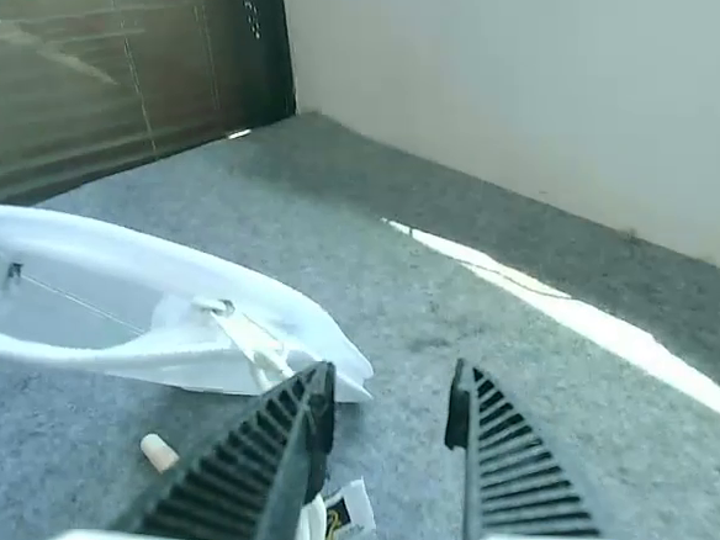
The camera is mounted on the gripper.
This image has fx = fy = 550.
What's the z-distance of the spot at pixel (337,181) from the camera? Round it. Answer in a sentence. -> From the lens, the spot at pixel (337,181) is about 58cm away.
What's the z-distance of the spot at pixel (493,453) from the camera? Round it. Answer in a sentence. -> From the lens, the spot at pixel (493,453) is about 10cm away.
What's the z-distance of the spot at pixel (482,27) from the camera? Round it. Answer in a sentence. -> From the lens, the spot at pixel (482,27) is about 50cm away.
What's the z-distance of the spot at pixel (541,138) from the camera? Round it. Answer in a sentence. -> From the lens, the spot at pixel (541,138) is about 51cm away.
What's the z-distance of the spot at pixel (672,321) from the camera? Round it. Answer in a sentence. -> From the lens, the spot at pixel (672,321) is about 38cm away.
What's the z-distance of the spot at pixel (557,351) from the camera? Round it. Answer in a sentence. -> From the lens, the spot at pixel (557,351) is about 37cm away.
